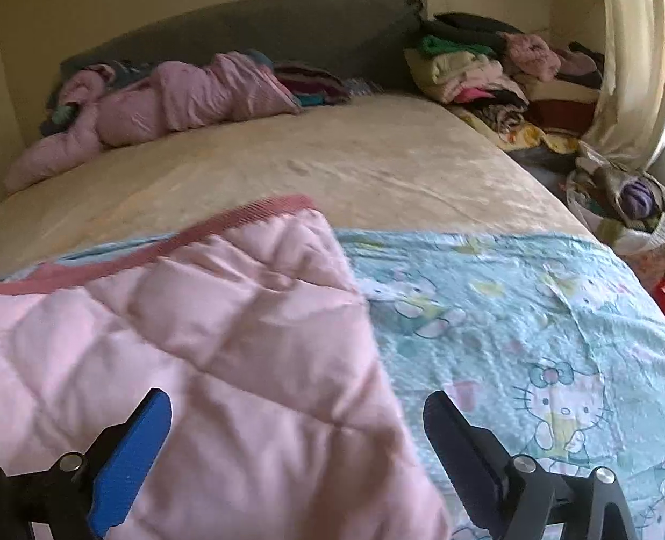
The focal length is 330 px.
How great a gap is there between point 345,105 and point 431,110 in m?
0.324

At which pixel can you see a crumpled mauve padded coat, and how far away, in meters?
(171, 101), 0.961 meters

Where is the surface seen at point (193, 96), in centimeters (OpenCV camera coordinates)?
(-46.0, -61.9, 96.3)

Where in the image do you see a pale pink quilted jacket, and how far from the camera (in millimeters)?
[171, 381], 135 millimeters

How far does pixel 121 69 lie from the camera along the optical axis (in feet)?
3.619

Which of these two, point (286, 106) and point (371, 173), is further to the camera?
point (286, 106)

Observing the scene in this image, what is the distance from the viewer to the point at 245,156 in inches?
27.83

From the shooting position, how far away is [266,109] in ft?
3.336

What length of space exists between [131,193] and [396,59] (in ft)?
4.860

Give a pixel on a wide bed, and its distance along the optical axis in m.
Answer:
(354, 161), 0.641 m

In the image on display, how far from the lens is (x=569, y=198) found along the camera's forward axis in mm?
1042

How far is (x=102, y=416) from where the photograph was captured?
114 mm

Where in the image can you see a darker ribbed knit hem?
[245, 216]

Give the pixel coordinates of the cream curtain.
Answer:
[633,59]

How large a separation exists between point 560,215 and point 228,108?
1.033 meters

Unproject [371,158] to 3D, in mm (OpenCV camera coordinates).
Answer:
(82, -230, 652)

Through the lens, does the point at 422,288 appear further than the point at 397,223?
No

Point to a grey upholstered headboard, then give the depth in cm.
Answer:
(245, 26), 135.1 cm

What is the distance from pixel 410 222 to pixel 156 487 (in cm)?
41.7

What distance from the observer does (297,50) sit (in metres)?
1.421

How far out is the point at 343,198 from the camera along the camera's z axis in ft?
1.664

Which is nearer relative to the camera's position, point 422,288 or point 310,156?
point 422,288

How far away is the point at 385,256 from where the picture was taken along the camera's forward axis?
37.6cm
